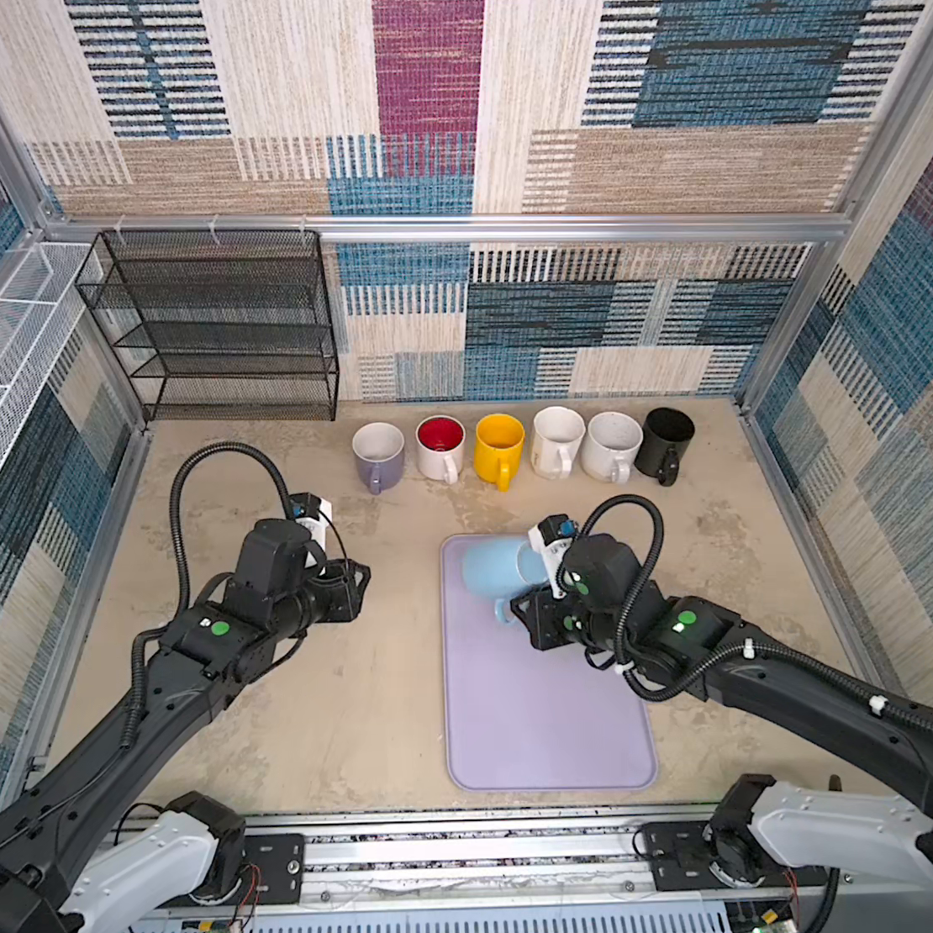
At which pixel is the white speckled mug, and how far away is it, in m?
(614, 438), 1.111 m
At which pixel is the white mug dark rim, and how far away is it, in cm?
(440, 438), 110.3 cm
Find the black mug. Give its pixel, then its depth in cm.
(667, 430), 107.0 cm
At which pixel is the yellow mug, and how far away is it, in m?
(500, 435), 1.092 m
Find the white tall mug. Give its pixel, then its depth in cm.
(559, 429), 107.8 cm
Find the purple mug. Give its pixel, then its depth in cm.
(378, 445), 109.7 cm
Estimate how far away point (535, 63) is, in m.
0.805
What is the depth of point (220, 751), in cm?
84.3
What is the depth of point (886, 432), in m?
0.915
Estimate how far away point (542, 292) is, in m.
1.097
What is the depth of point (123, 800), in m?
0.469
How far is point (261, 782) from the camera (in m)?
0.819
